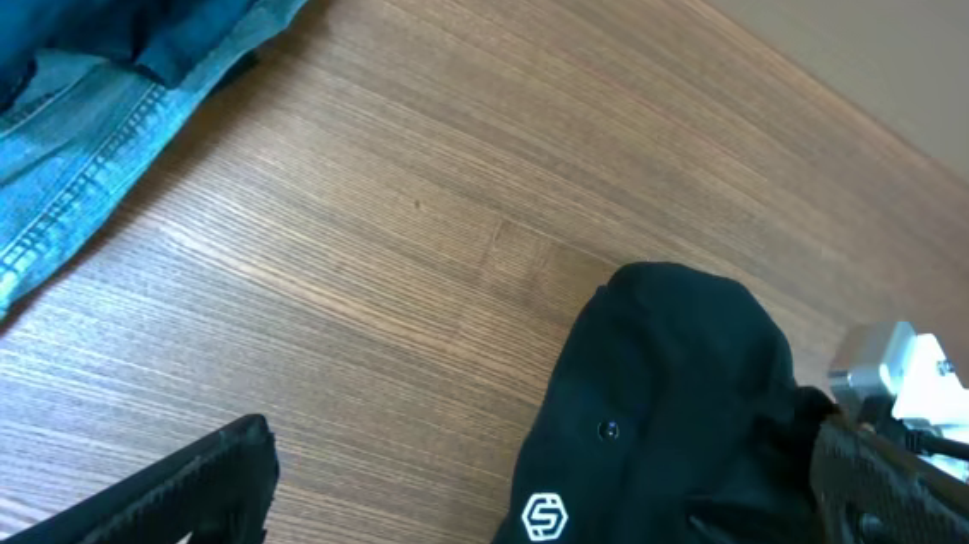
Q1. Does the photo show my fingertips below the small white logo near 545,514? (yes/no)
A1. No.

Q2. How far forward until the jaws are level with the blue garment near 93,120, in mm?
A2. The forward offset of the blue garment near 93,120 from the gripper's fingertips along the approach axis is 186 mm.

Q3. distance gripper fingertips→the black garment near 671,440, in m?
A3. The black garment near 671,440 is located 0.216 m from the end effector's fingertips.

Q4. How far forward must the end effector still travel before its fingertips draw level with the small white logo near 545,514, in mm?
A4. In the pointing direction, the distance still to close between the jaws and the small white logo near 545,514 is 115 mm.

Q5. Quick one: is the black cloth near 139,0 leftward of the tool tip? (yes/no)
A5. yes

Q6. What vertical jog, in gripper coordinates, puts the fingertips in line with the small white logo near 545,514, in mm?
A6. For the arm to point straight at the small white logo near 545,514, its up/down shift in the gripper's own frame is 164 mm down.

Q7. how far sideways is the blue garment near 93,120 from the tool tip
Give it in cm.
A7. Seen from the wrist camera, the blue garment near 93,120 is offset from the fingertips by 21.3 cm to the left.

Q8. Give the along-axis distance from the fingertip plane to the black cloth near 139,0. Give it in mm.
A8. Depth-wise, along the approach, the black cloth near 139,0 lies in front of the fingers by 192 mm.

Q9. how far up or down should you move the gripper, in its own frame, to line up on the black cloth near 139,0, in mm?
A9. For the arm to point straight at the black cloth near 139,0, its up/down shift in the tool frame is 63 mm up.

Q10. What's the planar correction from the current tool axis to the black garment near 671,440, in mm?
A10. To center the black garment near 671,440 on the tool axis, the gripper moves 65 mm to the right and 146 mm down.

